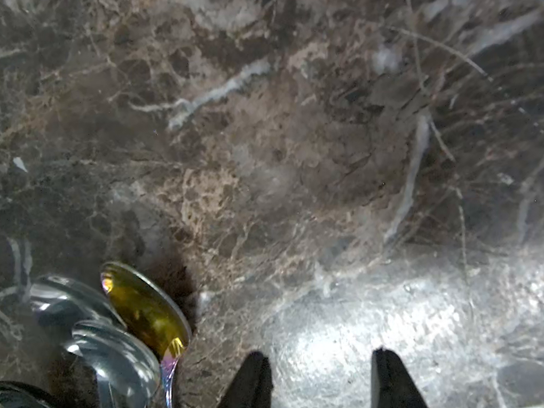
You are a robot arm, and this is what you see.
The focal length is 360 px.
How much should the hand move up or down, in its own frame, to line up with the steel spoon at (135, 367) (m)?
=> Offset is 0.058 m down.
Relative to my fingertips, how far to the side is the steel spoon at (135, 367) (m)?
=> 0.080 m left to line up with the steel spoon at (135, 367).
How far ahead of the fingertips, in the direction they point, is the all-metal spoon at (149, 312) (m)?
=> About 0.045 m along the axis.
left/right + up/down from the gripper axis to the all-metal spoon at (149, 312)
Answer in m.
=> Aligning the claw with the all-metal spoon at (149, 312) in gripper coordinates takes 0.072 m left and 0.033 m down.
